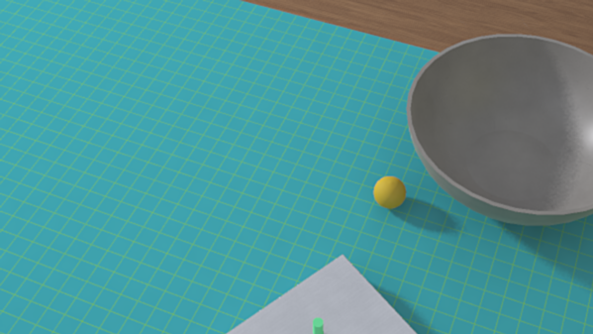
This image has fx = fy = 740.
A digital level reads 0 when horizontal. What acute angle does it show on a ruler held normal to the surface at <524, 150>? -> around 90°
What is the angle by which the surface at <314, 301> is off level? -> around 0°
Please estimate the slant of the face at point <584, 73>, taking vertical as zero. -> around 21°
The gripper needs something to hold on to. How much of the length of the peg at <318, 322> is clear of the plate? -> around 0.02 m
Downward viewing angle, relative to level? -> around 52°
